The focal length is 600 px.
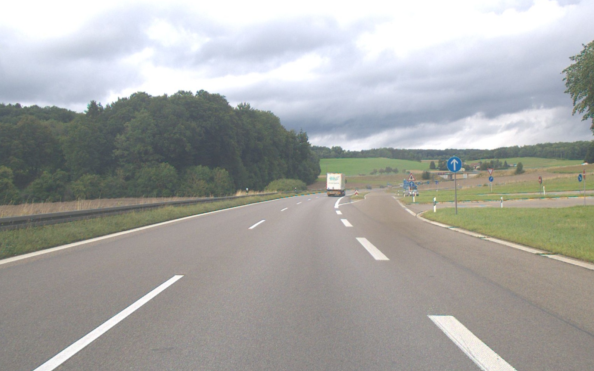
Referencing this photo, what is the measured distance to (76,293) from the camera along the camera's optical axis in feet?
27.9

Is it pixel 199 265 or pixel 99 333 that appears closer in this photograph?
pixel 99 333

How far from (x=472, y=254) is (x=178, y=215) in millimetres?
17861

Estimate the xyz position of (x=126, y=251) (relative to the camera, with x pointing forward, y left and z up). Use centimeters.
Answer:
(1399, 391, -145)

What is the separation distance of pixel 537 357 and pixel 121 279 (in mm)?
6726

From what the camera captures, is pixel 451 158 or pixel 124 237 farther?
pixel 451 158

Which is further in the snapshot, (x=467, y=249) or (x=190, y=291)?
(x=467, y=249)

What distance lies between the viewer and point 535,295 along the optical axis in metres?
8.74

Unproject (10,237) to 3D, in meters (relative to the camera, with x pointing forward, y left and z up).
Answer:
(13.54, 6.32, -1.11)

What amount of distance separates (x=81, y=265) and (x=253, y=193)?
53819 mm

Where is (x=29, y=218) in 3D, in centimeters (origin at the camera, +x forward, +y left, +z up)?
(1525, 666, -77)

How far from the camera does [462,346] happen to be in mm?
5860

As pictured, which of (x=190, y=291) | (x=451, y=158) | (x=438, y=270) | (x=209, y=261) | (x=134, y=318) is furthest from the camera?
(x=451, y=158)

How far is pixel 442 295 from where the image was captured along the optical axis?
8.55m

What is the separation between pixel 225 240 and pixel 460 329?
11.4m

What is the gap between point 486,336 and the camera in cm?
624

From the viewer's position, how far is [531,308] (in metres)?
7.71

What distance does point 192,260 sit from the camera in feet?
40.7

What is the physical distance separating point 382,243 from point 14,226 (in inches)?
365

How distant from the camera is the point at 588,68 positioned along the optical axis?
72.8 feet

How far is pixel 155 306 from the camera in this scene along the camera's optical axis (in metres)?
7.69

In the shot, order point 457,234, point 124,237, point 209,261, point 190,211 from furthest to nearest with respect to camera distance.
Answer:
point 190,211, point 457,234, point 124,237, point 209,261

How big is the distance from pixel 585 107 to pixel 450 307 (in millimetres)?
20251
